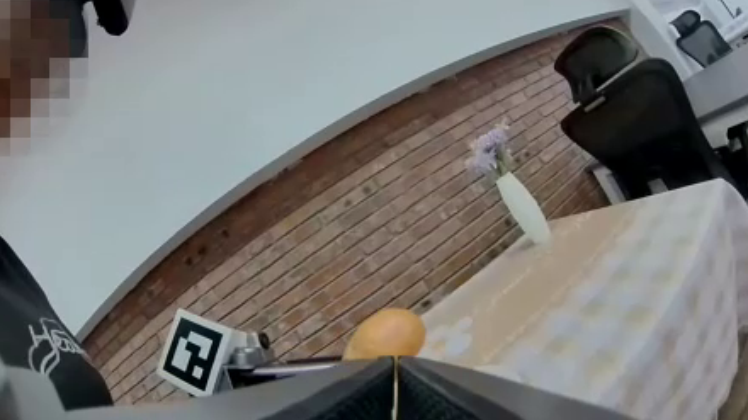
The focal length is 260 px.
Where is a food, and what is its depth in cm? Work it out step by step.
Position in the image: (393, 330)
Opposite edges: (352, 336), (423, 329)
Span in the image = sqrt((423 - 352)^2 + (336 - 329)^2) = 71 px
True span: about 6.7 cm
Depth = focal length * true span / span in the image = 260 * 6.7 / 71 = 24.5 cm
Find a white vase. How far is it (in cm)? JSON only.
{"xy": [517, 198], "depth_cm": 65.4}
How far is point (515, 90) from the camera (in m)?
1.081
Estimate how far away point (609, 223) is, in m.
0.464
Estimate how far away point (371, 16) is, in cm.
90.7
